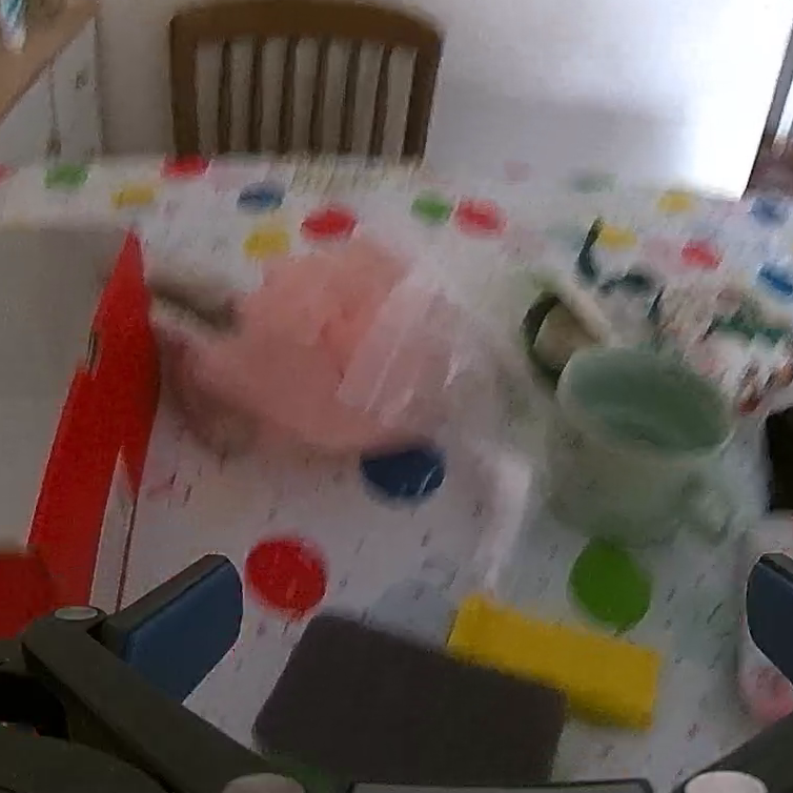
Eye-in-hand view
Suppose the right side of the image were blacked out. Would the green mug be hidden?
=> yes
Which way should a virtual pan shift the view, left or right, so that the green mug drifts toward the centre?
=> right
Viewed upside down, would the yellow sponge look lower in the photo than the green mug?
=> no
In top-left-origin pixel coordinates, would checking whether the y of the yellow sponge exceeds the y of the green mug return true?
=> yes
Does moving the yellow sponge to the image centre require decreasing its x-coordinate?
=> yes
